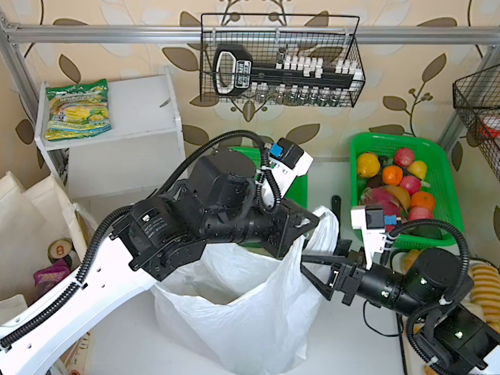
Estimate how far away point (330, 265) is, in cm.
56.2
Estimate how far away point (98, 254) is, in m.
0.43
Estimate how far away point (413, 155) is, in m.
1.12
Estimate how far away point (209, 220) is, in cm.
46.7
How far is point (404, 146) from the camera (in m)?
1.16
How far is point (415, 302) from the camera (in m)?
0.53
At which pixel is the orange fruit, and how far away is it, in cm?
(392, 174), 110.6 cm
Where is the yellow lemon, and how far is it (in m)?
(368, 164), 1.096 m
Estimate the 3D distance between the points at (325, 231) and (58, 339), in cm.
40.6
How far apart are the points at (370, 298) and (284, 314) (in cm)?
14.5
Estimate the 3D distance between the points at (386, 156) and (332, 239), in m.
0.68
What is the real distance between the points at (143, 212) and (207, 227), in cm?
7.9
